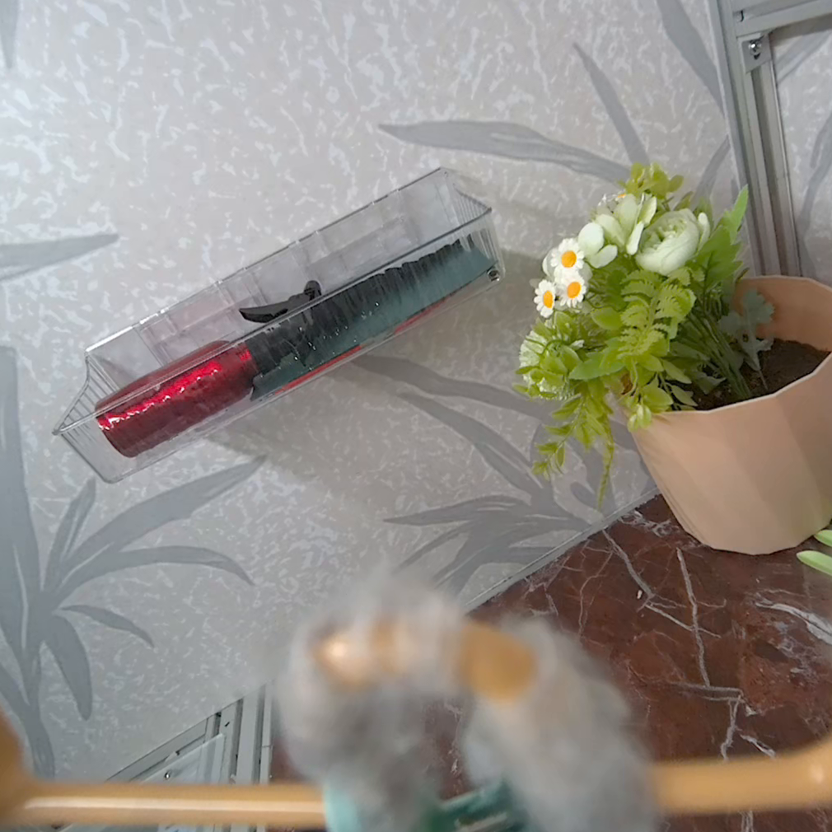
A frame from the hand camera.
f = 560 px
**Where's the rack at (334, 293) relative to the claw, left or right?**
left

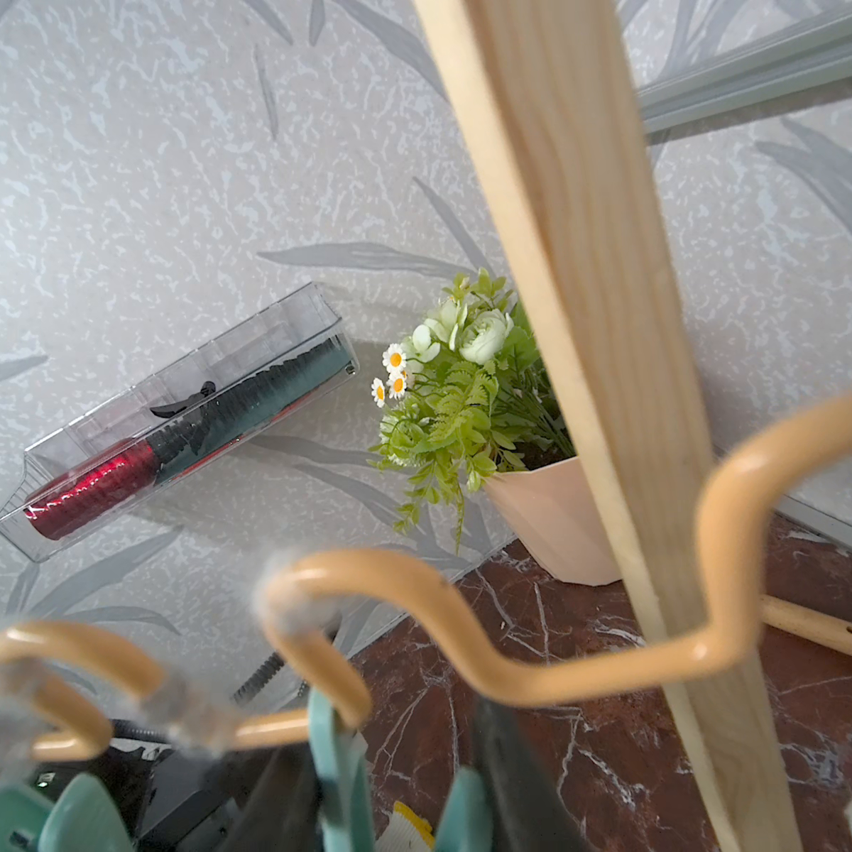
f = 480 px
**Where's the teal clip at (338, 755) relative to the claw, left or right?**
left

